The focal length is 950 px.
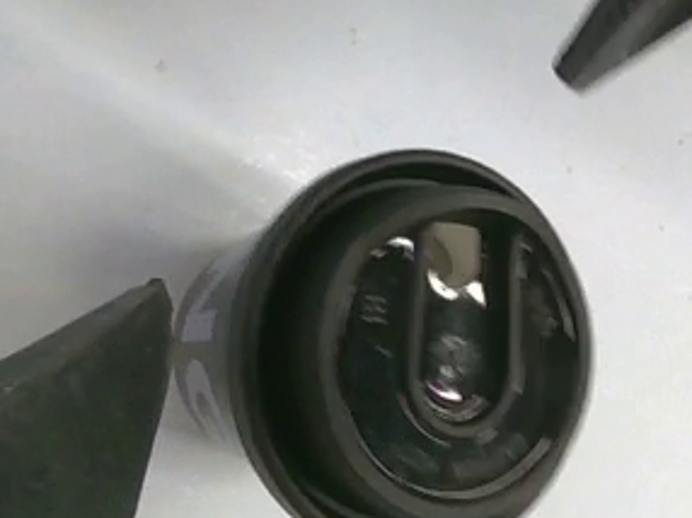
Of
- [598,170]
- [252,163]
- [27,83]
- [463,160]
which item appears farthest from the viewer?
[598,170]

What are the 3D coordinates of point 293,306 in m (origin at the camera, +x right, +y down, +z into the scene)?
(-0.010, 0.009, 0.192)

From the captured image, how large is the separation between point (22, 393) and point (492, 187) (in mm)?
136

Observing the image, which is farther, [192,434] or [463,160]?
[192,434]

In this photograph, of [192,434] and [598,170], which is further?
[598,170]

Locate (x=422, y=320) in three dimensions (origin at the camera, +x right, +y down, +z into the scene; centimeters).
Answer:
(1.6, 1.3, 19.7)

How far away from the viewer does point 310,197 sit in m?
0.20

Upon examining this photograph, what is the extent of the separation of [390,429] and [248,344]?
0.03 meters

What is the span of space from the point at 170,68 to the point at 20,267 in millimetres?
71

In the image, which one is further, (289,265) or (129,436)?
(289,265)

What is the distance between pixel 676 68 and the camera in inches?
15.16

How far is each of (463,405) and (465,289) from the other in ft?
0.08

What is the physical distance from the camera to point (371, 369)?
7.57 inches

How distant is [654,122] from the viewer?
1.238ft

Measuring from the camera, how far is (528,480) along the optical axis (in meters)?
0.21

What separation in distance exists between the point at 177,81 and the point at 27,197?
5.5 centimetres

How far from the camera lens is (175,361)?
0.28 metres

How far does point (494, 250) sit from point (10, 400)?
5.01 inches

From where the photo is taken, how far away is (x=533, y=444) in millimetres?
208

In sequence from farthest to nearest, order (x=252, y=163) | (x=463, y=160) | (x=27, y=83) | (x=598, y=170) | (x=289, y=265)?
(x=598, y=170) > (x=252, y=163) > (x=27, y=83) > (x=463, y=160) > (x=289, y=265)

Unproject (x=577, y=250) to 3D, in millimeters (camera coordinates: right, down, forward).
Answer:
(88, -3, 353)

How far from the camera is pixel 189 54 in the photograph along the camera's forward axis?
0.29m

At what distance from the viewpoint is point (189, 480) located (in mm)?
280
